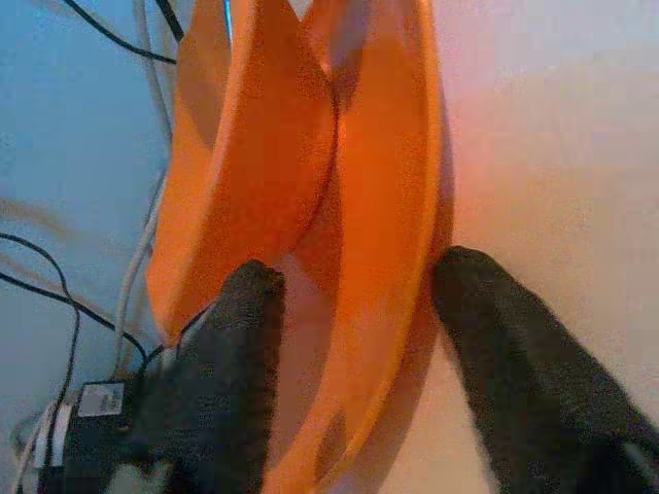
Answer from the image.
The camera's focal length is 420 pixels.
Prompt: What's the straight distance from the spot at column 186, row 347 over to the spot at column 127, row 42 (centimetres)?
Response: Looks like 30.3 cm.

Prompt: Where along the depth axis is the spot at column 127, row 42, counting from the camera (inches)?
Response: Around 11.6 in.

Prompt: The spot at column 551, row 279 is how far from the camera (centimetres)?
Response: Somewhere near 8.2 cm.

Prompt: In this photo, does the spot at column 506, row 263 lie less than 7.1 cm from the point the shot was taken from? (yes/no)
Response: no

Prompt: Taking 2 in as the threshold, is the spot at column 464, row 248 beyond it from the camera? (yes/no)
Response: yes

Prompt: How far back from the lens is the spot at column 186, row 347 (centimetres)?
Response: Depth: 7.2 cm.

